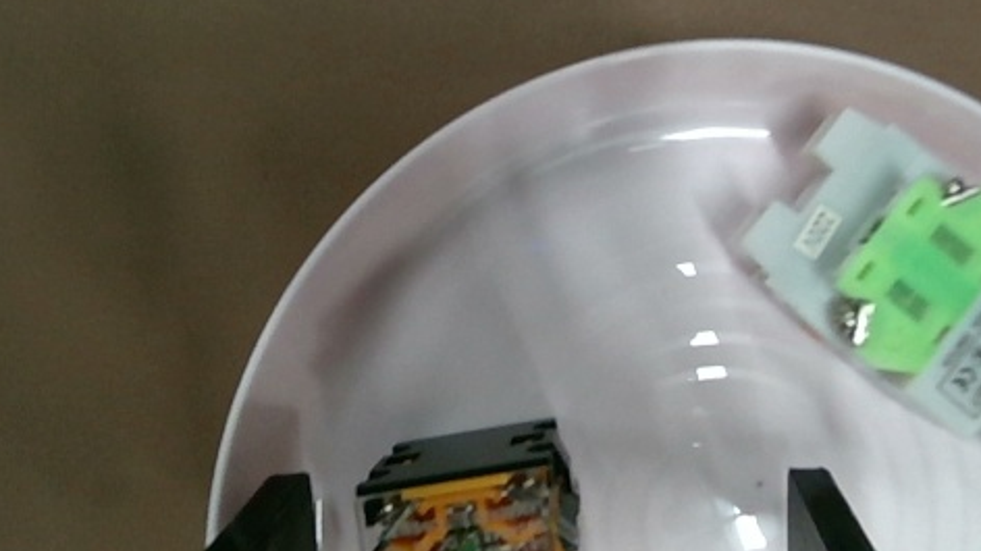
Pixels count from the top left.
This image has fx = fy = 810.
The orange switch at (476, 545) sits 0.035 m from the gripper's fingertips.
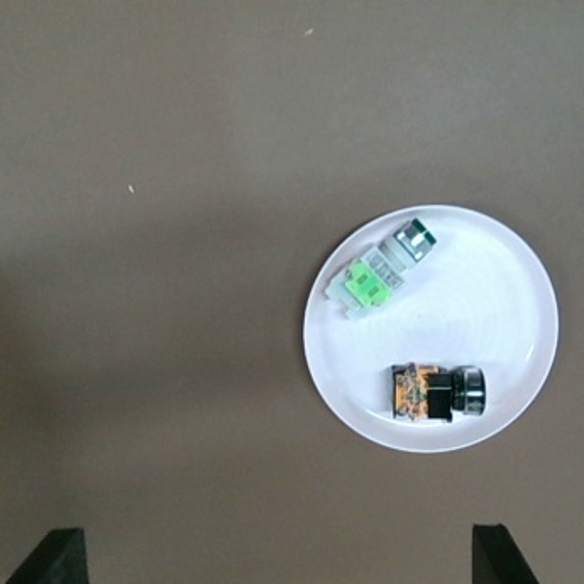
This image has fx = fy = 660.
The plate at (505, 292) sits 0.355 m from the gripper's fingertips.
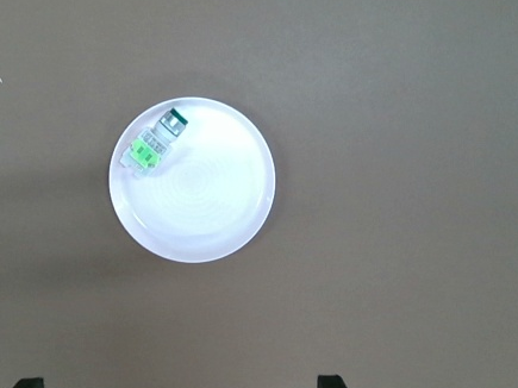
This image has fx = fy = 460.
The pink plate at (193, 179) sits 0.373 m from the gripper's fingertips.
